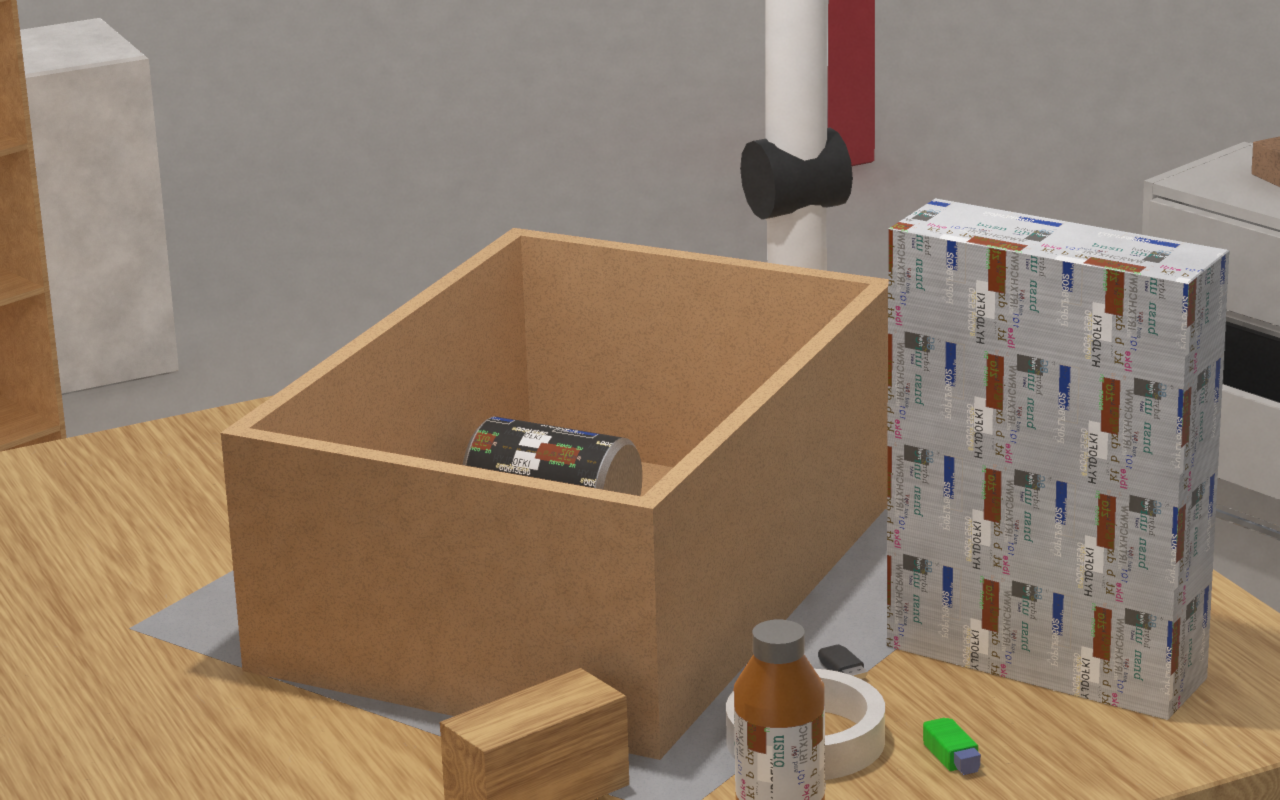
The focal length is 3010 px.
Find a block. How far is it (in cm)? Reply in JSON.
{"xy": [539, 744], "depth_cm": 175.7}
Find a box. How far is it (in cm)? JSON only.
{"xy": [1054, 451], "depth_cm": 184.1}
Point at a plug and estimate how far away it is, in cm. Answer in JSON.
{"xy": [842, 661], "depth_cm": 192.8}
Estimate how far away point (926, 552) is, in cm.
192.0
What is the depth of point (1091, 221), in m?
4.496
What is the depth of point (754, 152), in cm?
226.7
